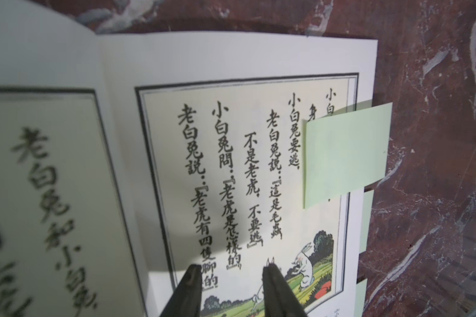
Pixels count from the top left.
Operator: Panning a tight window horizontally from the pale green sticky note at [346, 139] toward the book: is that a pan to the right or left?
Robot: left
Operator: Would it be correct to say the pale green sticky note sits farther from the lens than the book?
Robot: yes
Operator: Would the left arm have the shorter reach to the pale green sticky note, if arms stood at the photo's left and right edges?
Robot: no
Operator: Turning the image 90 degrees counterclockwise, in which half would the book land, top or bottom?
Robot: bottom
